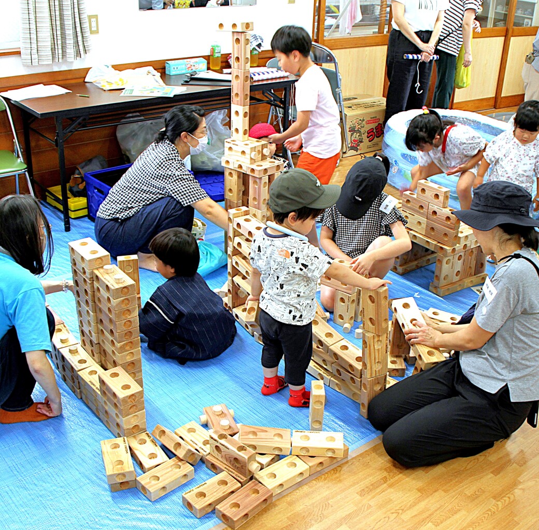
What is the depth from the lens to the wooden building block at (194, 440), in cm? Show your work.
Edges: (179, 427), (209, 452)
Actual span across the line of sight ≈ 14.9 cm
Span in pixels = √((209 − 179)² + (452 − 427)²) = 39 px
Focal length ≈ 620 px
Depth = focal length × actual span ÷ span in pixels = 620 × 14.9 ÷ 39 = 236.9 cm
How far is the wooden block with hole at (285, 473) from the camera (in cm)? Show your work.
Edges: (263, 485), (304, 462)
Actual span across the line of sight ≈ 16.8 cm
Span in pixels = √((304 − 263)² + (485 − 462)²) = 47 px
Depth = focal length × actual span ÷ span in pixels = 620 × 16.8 ÷ 47 = 221.6 cm
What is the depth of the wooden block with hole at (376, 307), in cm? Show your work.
Edges: (381, 286), (381, 335)
Actual span across the line of sight ≈ 18.4 cm
Span in pixels = 335 − 286 = 49 px
Depth = focal length × actual span ÷ span in pixels = 620 × 18.4 ÷ 49 = 232.8 cm
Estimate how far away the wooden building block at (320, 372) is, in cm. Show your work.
Edges: (308, 365), (329, 380)
Actual span across the line of sight ≈ 11.8 cm
Span in pixels = √((329 − 308)² + (380 − 365)²) = 26 px
Depth = focal length × actual span ÷ span in pixels = 620 × 11.8 ÷ 26 = 281.4 cm
